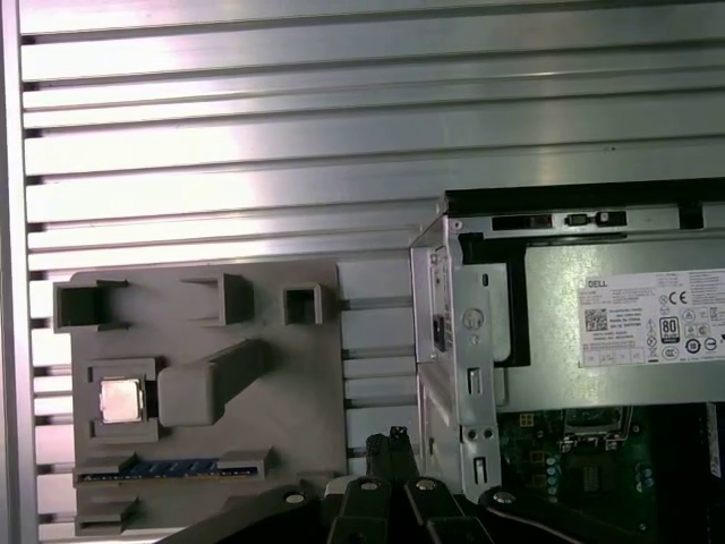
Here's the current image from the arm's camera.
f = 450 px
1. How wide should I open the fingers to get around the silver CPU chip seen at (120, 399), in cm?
3.3 cm
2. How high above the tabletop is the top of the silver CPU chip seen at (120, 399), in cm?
1.7 cm
